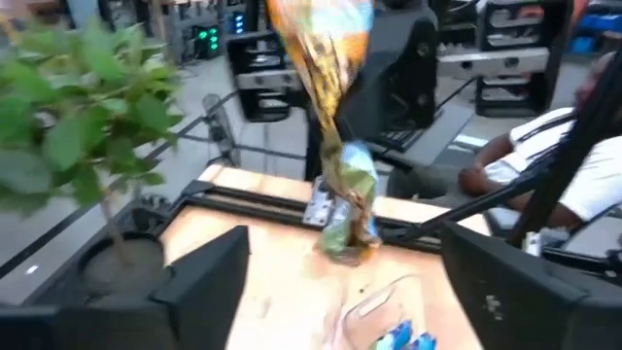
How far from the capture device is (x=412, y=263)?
0.664m

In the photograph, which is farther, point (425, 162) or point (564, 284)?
point (425, 162)

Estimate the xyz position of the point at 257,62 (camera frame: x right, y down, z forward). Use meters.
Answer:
(-0.038, -0.078, 0.212)

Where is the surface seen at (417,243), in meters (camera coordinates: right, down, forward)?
(0.231, 0.145, 0.699)

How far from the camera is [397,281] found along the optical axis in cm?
62.1

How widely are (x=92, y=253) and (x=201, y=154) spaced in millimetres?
2229

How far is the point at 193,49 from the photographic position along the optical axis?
16.550ft

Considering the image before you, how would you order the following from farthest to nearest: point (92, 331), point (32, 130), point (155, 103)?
point (155, 103), point (32, 130), point (92, 331)

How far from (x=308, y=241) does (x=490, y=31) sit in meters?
0.580

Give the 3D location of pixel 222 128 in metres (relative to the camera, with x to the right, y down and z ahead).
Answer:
(-0.644, -0.348, 2.216)

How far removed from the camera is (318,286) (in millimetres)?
596

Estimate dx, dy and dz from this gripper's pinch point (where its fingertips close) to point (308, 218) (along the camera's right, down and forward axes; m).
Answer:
(-0.021, 0.073, 0.615)

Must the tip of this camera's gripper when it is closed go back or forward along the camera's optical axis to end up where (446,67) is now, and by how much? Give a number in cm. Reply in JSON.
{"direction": "forward", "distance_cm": 7.1}

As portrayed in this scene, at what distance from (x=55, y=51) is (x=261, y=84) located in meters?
0.217

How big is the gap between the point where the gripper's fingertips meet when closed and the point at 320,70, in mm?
82

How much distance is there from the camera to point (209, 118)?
2219 millimetres

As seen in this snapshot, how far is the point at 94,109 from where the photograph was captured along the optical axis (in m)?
0.266

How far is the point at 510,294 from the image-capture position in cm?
7.3

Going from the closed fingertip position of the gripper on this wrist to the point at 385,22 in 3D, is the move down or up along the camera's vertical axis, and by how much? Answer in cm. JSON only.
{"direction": "up", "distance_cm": 10.4}

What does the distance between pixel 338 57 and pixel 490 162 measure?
1.461 meters

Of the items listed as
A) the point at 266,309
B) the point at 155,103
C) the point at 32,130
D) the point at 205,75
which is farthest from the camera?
the point at 205,75

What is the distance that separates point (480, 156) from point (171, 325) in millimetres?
1583

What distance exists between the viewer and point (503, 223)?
872 mm

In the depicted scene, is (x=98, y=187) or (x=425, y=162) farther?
(x=425, y=162)

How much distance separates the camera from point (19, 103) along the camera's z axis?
23.6cm

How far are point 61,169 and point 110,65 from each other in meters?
0.098

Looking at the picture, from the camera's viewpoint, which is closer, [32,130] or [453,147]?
[32,130]
